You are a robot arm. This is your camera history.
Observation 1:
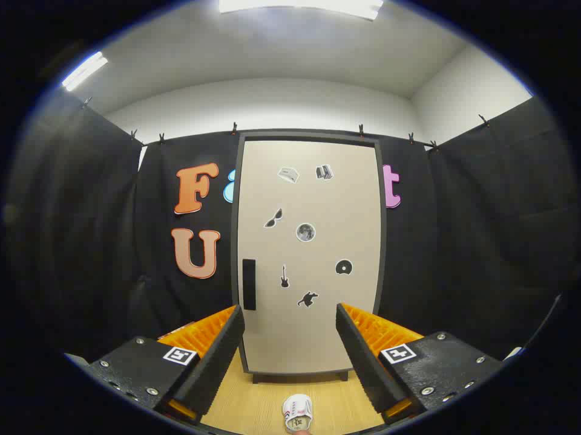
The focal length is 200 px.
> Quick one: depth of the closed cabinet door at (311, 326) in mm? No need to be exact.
The image puts the closed cabinet door at (311, 326) at a depth of 410 millimetres.
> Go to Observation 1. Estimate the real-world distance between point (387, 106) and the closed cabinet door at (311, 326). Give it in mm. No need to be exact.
The straight-line distance between point (387, 106) and the closed cabinet door at (311, 326) is 1769 millimetres.
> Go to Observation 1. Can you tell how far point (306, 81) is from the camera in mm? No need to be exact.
Seen from the camera, point (306, 81) lies at a depth of 1254 millimetres.
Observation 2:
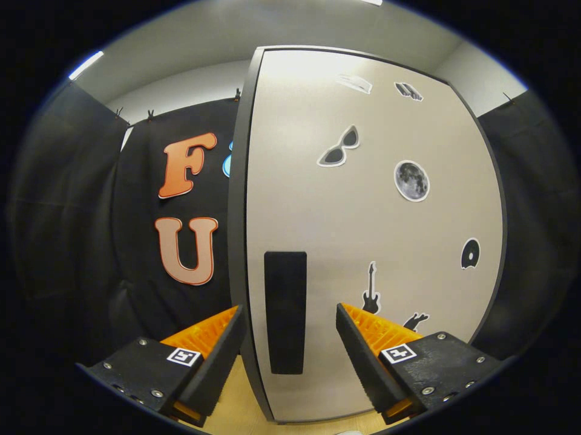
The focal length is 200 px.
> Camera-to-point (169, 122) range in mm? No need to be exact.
Relative to the camera, point (169, 122) sits at a depth of 789 millimetres.
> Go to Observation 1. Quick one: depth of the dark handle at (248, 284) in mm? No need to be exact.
The image puts the dark handle at (248, 284) at a depth of 418 millimetres.
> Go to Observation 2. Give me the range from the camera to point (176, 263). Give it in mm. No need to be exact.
The camera is separated from point (176, 263) by 693 millimetres.
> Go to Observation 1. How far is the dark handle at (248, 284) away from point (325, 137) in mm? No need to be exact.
Straight-line distance, the dark handle at (248, 284) to point (325, 137): 454 millimetres.
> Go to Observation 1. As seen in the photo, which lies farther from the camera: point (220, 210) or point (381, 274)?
Given point (220, 210) and point (381, 274), the farther one from the lens is point (220, 210).
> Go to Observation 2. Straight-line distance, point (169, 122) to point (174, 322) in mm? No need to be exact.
Point (174, 322) lies at a distance from point (169, 122) of about 1144 millimetres.
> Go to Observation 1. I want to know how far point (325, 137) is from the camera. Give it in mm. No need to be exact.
Relative to the camera, point (325, 137) sits at a depth of 473 millimetres.
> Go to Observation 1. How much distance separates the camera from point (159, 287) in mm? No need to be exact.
Judging by eye, point (159, 287) is 923 millimetres from the camera.
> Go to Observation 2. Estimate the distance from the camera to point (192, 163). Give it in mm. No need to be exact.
The image puts point (192, 163) at a depth of 743 millimetres.
